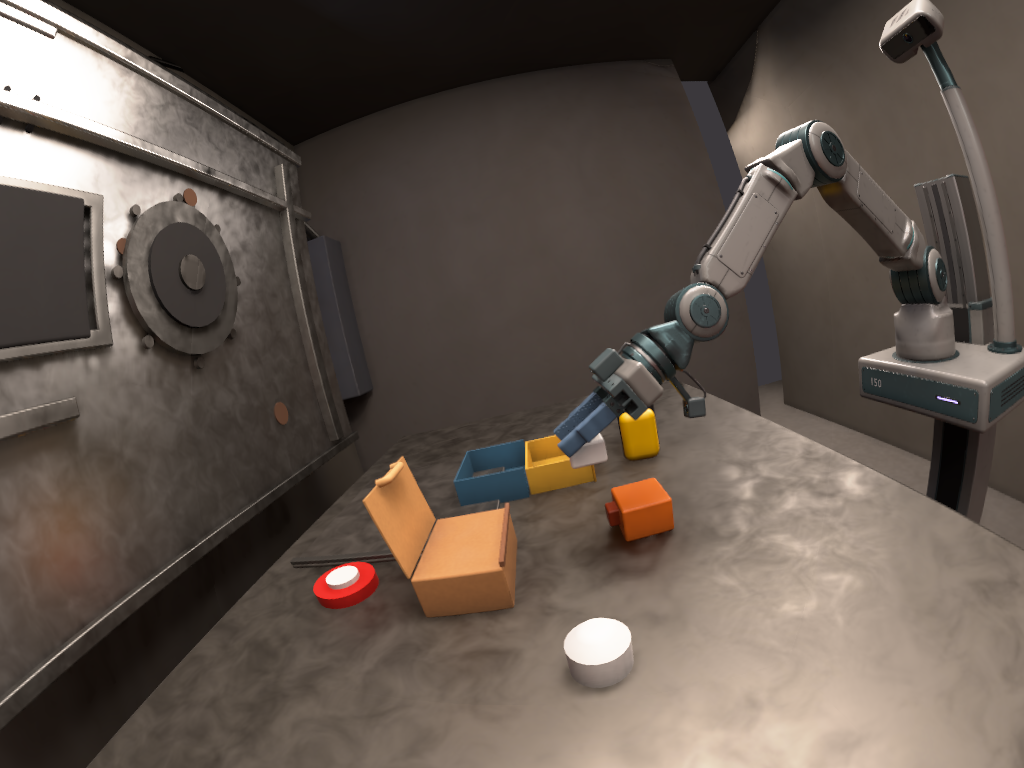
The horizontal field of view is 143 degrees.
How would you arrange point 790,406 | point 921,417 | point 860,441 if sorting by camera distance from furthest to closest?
point 790,406 > point 860,441 > point 921,417

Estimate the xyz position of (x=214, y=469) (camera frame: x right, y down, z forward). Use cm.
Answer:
(-77.3, 22.2, 85.2)

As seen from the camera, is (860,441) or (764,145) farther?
(764,145)

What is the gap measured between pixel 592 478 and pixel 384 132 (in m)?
2.59

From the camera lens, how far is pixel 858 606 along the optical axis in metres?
0.24

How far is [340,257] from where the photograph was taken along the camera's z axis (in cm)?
235.7

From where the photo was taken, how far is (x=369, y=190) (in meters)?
2.33

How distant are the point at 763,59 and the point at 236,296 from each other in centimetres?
321.5

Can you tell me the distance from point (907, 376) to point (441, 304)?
229.4cm

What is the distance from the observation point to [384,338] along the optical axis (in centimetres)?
247.2

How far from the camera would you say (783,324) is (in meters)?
2.68

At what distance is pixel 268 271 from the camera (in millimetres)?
1272

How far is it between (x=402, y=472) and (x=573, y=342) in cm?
200.5

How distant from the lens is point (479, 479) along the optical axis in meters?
0.73

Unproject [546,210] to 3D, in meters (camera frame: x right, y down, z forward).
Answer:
(0.209, -1.050, 2.320)

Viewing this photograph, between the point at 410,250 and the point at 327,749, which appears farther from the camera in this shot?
the point at 410,250

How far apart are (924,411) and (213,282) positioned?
5.541 feet

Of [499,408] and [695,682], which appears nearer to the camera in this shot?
[695,682]

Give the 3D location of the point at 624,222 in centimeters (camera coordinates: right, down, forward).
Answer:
(69.0, -99.1, 231.4)

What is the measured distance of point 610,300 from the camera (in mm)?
2392

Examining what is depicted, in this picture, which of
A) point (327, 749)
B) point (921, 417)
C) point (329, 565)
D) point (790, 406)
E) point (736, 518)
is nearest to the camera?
point (327, 749)

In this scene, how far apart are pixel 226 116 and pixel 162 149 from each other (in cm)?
44.6

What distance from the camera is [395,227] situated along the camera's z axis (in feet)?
7.75
